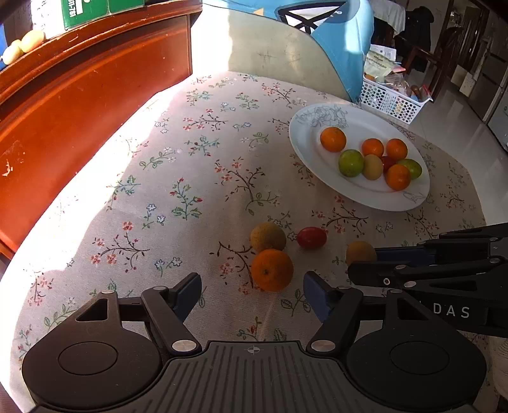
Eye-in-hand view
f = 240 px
| the red tomato measured width | 2.0 centimeters |
| the orange @ column 272, row 269 distance from the white basket @ column 390, row 101 | 127.2 centimeters |
| greater camera distance (the red tomato, the orange) | the red tomato |
